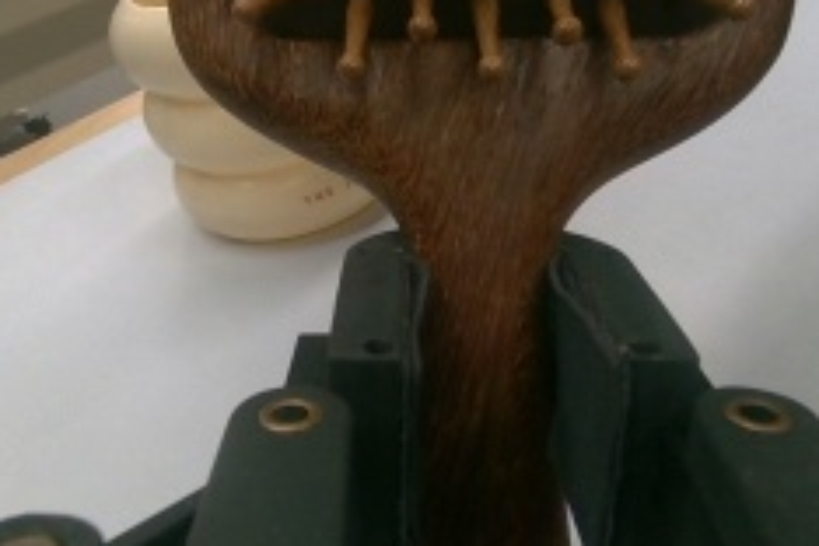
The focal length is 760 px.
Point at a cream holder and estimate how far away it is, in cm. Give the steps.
Location: (257, 194)
Edge pixels: (113, 25), (305, 234)
Size in the image = √((305 - 113)² + (234 - 25)²) = 284 px
Actual size ≈ 10.4 cm
Distance from the camera = focal length · actual size / size in the image = 760 · 10.4 / 284 = 27.8 cm
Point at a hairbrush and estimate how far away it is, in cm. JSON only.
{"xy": [481, 8], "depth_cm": 7.4}
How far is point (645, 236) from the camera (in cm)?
27.1
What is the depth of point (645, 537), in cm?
6.8
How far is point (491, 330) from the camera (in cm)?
7.9
